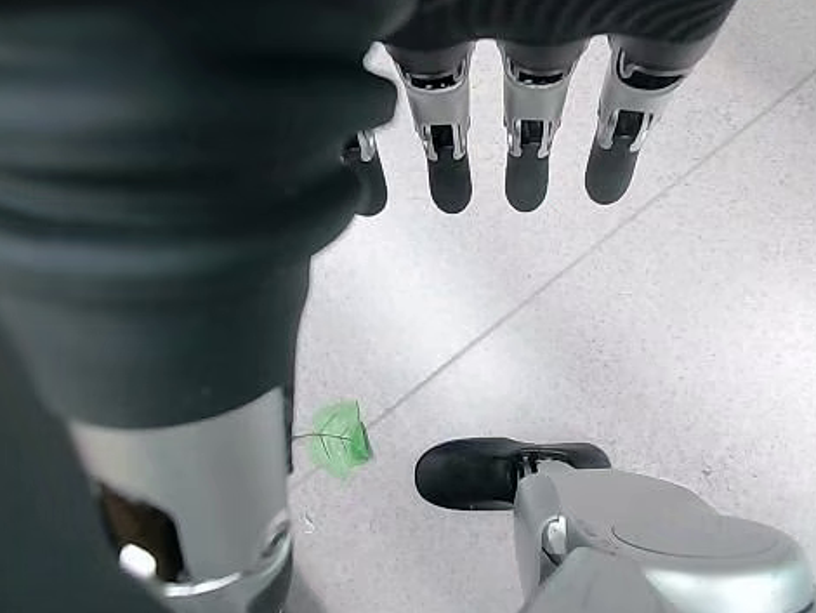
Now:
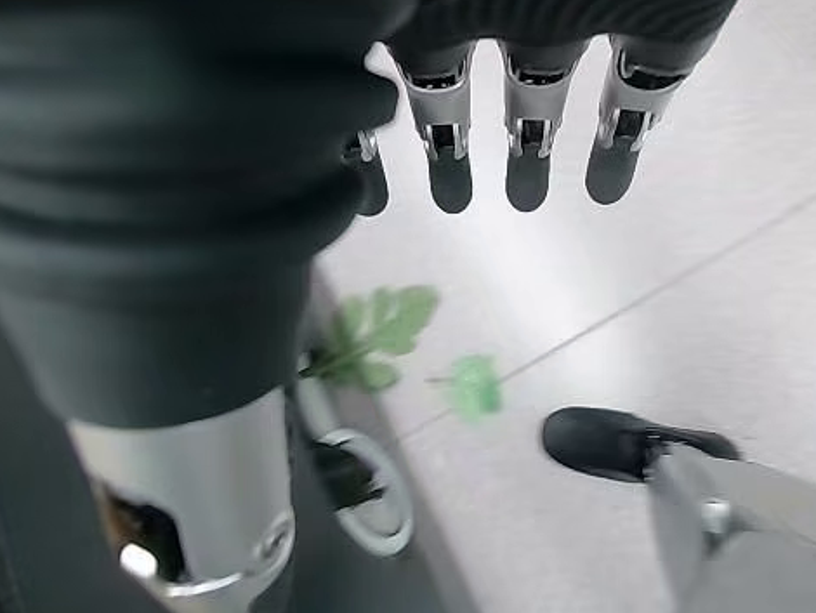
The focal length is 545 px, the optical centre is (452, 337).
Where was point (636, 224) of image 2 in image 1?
[479, 249]
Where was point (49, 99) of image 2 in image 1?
on the gripper
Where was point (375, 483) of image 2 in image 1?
hidden
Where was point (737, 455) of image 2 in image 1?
[604, 461]
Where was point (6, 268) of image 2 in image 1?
on the gripper
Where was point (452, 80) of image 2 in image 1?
on the gripper
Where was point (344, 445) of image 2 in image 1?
hidden
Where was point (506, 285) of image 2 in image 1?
[359, 325]
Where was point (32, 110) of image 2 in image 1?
on the gripper
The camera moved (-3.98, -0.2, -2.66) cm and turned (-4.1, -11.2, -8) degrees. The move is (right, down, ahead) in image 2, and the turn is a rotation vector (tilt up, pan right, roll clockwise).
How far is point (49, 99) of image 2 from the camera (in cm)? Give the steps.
Match in image 1: it moves with the camera, so can't triangulate
Depth by eye ≈ 4.3 cm
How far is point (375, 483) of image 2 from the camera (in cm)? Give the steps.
Match in image 1: hidden, so can't triangulate
Depth by eye ≈ 56.6 cm
